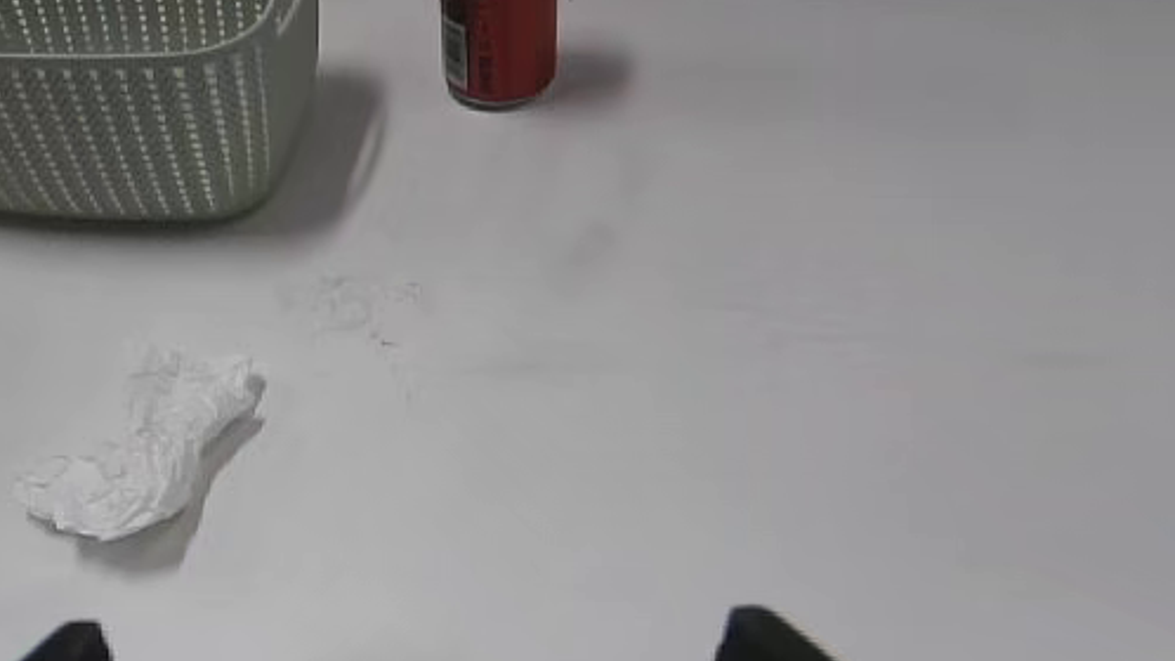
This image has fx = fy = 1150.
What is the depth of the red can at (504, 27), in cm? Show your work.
Physical span: about 5.2 cm
Edge pixels: (442, 27), (555, 27)
Span in the image = 555 - 442 = 113 px
Distance from the camera = focal length * physical span / span in the image = 1150 * 5.2 / 113 = 52.9 cm
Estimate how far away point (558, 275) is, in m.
0.48
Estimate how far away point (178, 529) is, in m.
0.40
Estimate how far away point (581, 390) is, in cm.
43.4
